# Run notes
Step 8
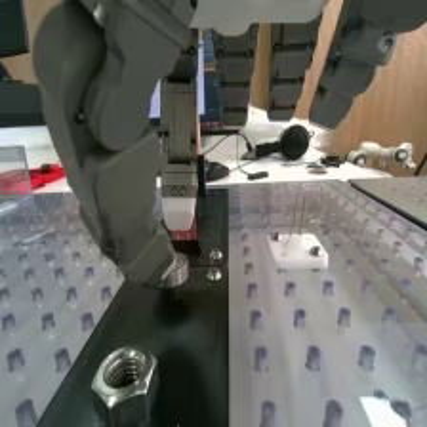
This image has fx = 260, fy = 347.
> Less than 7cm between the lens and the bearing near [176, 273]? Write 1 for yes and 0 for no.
0
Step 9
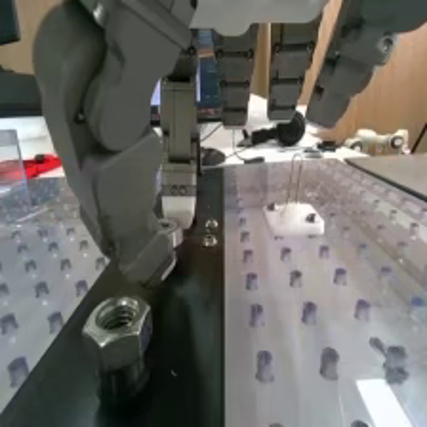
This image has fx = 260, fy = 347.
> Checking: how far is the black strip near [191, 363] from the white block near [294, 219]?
about 12.7cm
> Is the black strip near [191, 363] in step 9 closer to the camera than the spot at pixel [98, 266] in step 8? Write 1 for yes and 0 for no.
1
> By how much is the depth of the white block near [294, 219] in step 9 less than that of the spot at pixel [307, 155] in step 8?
82.8cm
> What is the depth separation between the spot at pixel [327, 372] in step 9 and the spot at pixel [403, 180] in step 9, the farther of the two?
about 19.6cm
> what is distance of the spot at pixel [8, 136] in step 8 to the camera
about 104.7cm
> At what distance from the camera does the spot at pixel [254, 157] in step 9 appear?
about 82.2cm
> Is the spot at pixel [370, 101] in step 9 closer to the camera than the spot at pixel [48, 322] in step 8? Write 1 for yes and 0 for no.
0
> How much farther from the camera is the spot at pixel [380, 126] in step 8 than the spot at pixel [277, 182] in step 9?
216.7cm
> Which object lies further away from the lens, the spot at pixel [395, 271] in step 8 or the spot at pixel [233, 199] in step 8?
the spot at pixel [233, 199] in step 8
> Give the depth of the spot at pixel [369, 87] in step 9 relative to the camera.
about 242.7cm
